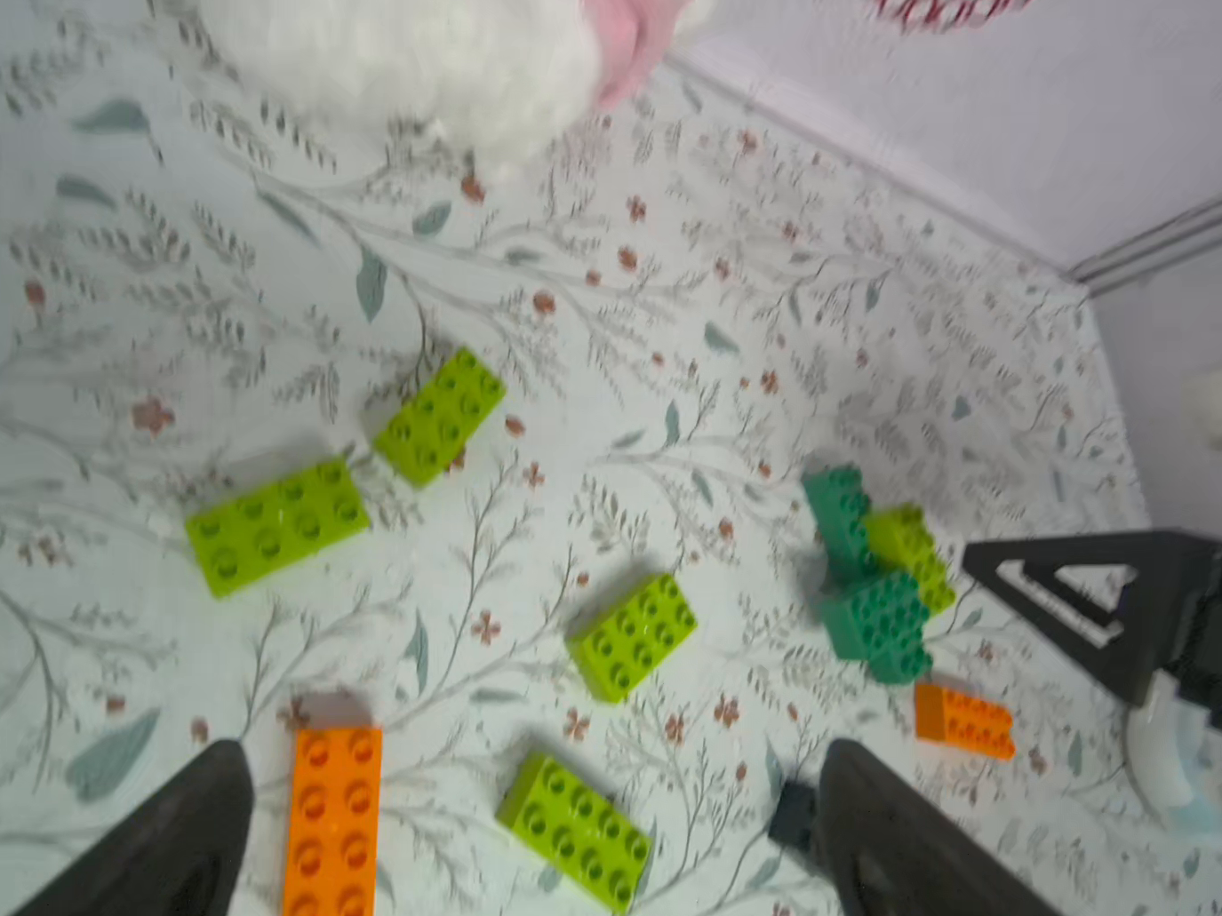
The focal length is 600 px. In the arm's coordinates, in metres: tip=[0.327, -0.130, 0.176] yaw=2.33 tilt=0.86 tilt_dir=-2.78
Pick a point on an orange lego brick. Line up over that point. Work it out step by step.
Orange lego brick: pixel (338, 758)
Where the gripper would land: (363, 685)
Error right in the image: about -0.011 m
Error up in the image: about -0.023 m
Image right, in the arm's axes = (cos(yaw), sin(yaw)) = (cos(2.33), sin(2.33)) = (-0.688, 0.725)
Image up, in the arm's axes = (-sin(yaw), cos(yaw)) = (-0.725, -0.688)
Move = error right * image right + error up * image up = -0.011 * (-0.688, 0.725) + (-0.023) * (-0.725, -0.688) = (0.024, 0.008) m
Goal = tip + move = (0.327, -0.130) + (0.024, 0.008) = (0.351, -0.122) m
Distance to move = sqrt(0.024^2 + 0.008^2) = 0.025 m
Already lined up (within 0.02 m)? 0.025 >= 0.02, so no
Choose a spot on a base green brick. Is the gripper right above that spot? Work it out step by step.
Base green brick: pixel (634, 635)
Where the gripper would land: (363, 685)
Error right in the image: about 0.123 m
Error up in the image: about 0.018 m
Image right, in the arm's axes = (cos(yaw), sin(yaw)) = (cos(2.33), sin(2.33)) = (-0.688, 0.725)
Image up, in the arm's axes = (-sin(yaw), cos(yaw)) = (-0.725, -0.688)
Move = error right * image right + error up * image up = 0.123 * (-0.688, 0.725) + 0.018 * (-0.725, -0.688) = (-0.098, 0.077) m
Goal = tip + move = (0.327, -0.130) + (-0.098, 0.077) = (0.229, -0.053) m
Distance to move = sqrt((-0.098)^2 + 0.077^2) = 0.125 m
Lined up (within 0.02 m)? 0.125 >= 0.02, so no
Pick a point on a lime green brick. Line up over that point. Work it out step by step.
Lime green brick: pixel (557, 813)
Where the gripper would land: (363, 685)
Error right in the image: about 0.083 m
Error up in the image: about -0.049 m
Image right, in the arm's axes = (cos(yaw), sin(yaw)) = (cos(2.33), sin(2.33)) = (-0.688, 0.725)
Image up, in the arm's axes = (-sin(yaw), cos(yaw)) = (-0.725, -0.688)
Move = error right * image right + error up * image up = 0.083 * (-0.688, 0.725) + (-0.049) * (-0.725, -0.688) = (-0.022, 0.094) m
Goal = tip + move = (0.327, -0.130) + (-0.022, 0.094) = (0.305, -0.036) m
Distance to move = sqrt((-0.022)^2 + 0.094^2) = 0.097 m
Already lined up (within 0.02 m)? 0.097 >= 0.02, so no
